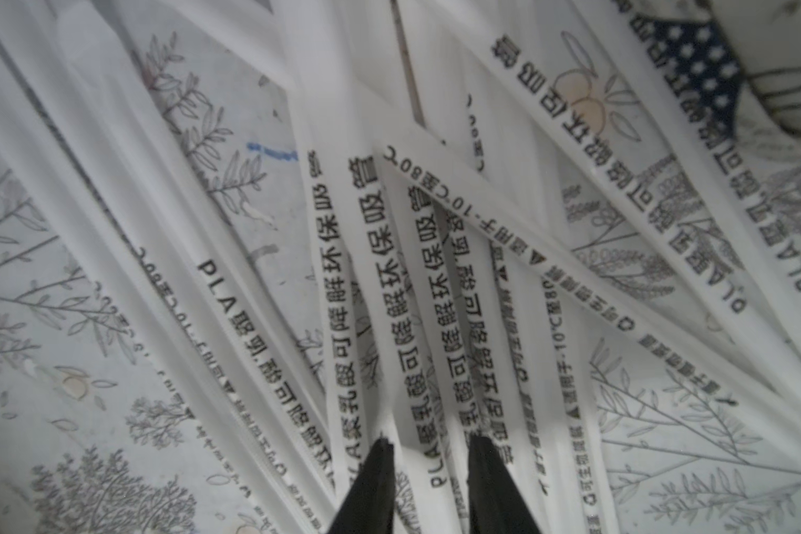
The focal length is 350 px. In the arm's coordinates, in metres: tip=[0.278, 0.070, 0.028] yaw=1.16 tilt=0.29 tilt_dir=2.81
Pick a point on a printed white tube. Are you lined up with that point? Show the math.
Printed white tube: at (10, 116)
Spot straight below the gripper: (433, 456)
Gap right in the image ≈ -0.115 m
Gap up in the image ≈ 0.084 m
Image right, in the arm's axes = (cos(yaw), sin(yaw)) = (cos(1.16), sin(1.16)) = (0.399, 0.917)
Image up, in the arm's axes = (-sin(yaw), cos(yaw)) = (-0.917, 0.399)
Move = gap right × image right + gap up × image up = -0.115 × (0.399, 0.917) + 0.084 × (-0.917, 0.399) = (-0.123, -0.072) m
Goal = tip + move = (0.278, 0.070) + (-0.123, -0.072) = (0.155, -0.002) m
Distance to move = √((-0.123)² + (-0.072)²) = 0.143 m
Lined up (within 0.02 m)? 0.143 ≥ 0.02, so no
